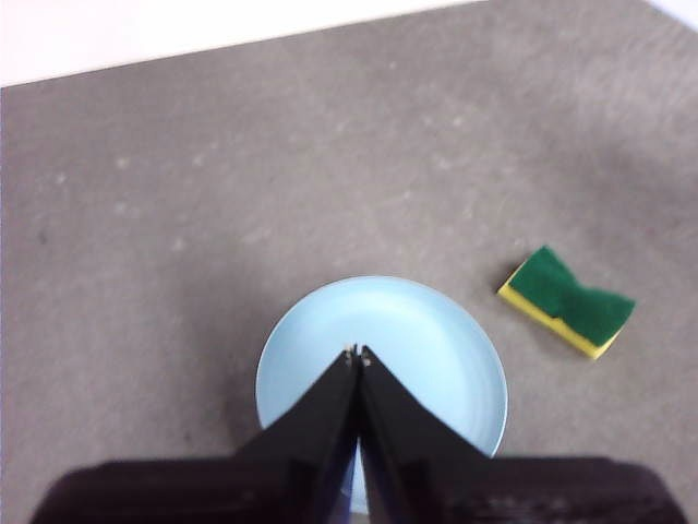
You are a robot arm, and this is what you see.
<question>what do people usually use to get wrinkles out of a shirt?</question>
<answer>an iron</answer>
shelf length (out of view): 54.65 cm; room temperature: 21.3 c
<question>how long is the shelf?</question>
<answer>the shelf is 54.65 cm long.</answer>
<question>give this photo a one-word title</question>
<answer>dishwashing</answer>
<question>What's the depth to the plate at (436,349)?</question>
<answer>Somewhere near 448 millimetres.</answer>
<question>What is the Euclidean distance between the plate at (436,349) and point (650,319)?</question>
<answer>Roughly 223 millimetres in a straight line.</answer>
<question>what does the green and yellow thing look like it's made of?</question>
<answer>foam with a scrubby top</answer>
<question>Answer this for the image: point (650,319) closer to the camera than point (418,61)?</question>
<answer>Yes.</answer>
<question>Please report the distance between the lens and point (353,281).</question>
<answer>I'd estimate 466 millimetres.</answer>
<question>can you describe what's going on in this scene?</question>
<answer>a dark gripper is reaching over a round light blue plate on a mottled grey surface. a green and yellow sponge sits off to the right of the plate.</answer>
